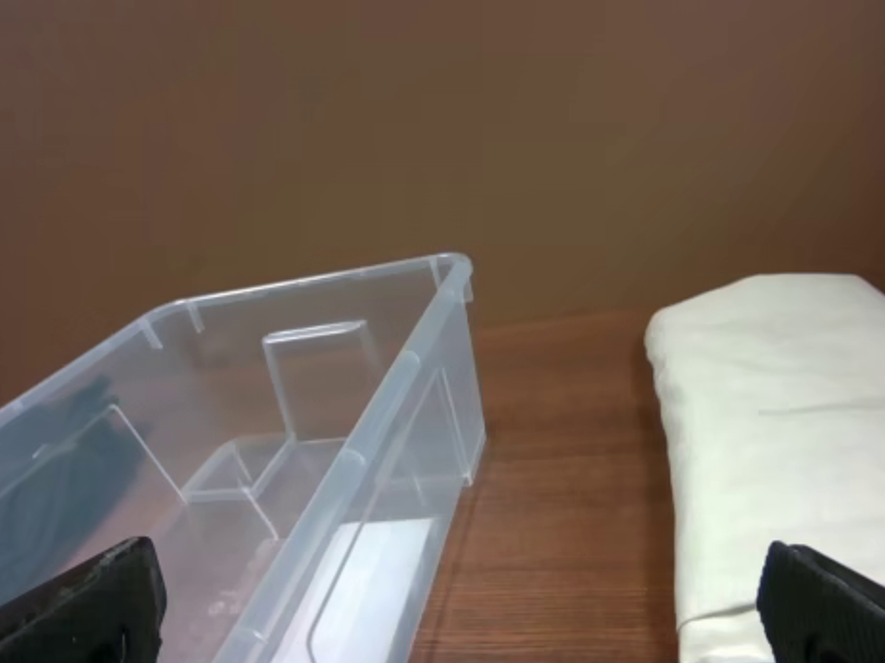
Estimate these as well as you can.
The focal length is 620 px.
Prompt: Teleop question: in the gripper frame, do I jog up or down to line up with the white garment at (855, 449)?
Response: Down

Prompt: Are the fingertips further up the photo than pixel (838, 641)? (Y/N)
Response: Y

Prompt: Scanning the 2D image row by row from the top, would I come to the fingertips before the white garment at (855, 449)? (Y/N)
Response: N

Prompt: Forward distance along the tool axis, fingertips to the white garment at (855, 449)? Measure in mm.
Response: Roughly 187 mm

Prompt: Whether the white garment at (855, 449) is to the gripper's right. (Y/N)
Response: Y

